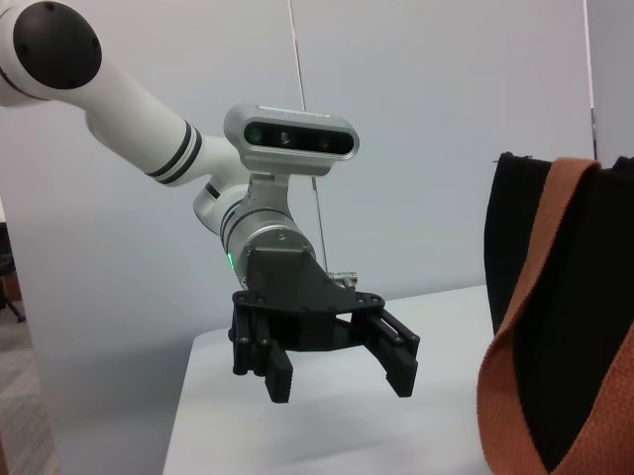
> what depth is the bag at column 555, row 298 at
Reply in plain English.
From where the picture was taken, the bag at column 555, row 298 is about 12.5 in away.
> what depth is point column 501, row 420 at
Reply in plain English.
From where the picture was taken, point column 501, row 420 is about 13.7 in away.
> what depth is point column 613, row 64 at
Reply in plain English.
From where the picture was taken, point column 613, row 64 is about 31.2 in away.
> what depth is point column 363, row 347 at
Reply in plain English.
From where the picture was taken, point column 363, row 347 is about 26.8 in away.
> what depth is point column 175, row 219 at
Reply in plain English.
From where the picture was taken, point column 175, row 219 is about 30.7 in away.
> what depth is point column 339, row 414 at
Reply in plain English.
From where the picture was taken, point column 339, row 414 is about 20.7 in away.
